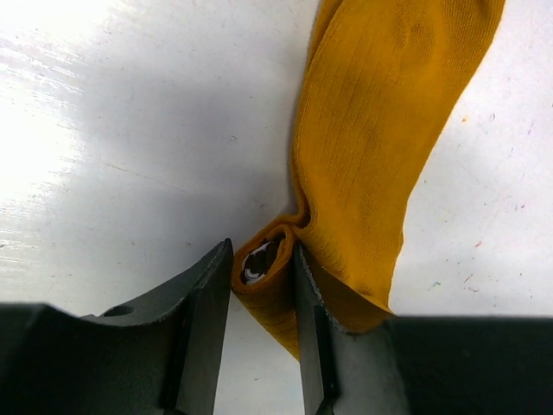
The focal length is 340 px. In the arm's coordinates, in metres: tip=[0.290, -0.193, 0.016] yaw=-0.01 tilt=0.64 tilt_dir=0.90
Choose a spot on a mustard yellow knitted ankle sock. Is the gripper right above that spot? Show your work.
Mustard yellow knitted ankle sock: at (390, 68)
Spot straight below the gripper: (261, 249)
Error right in the image ≈ 0.059 m
Error up in the image ≈ 0.075 m
Image right, in the arm's axes = (cos(yaw), sin(yaw)) = (cos(-0.01), sin(-0.01)) = (1.000, -0.010)
Image up, in the arm's axes = (-sin(yaw), cos(yaw)) = (0.010, 1.000)
Move = error right × image right + error up × image up = 0.059 × (1.000, -0.010) + 0.075 × (0.010, 1.000) = (0.060, 0.074) m
Target = tip + move = (0.290, -0.193) + (0.060, 0.074) = (0.350, -0.119) m
Length of the move = √(0.060² + 0.074²) = 0.095 m
Lined up (within 0.02 m)? 0.095 ≥ 0.02, so no
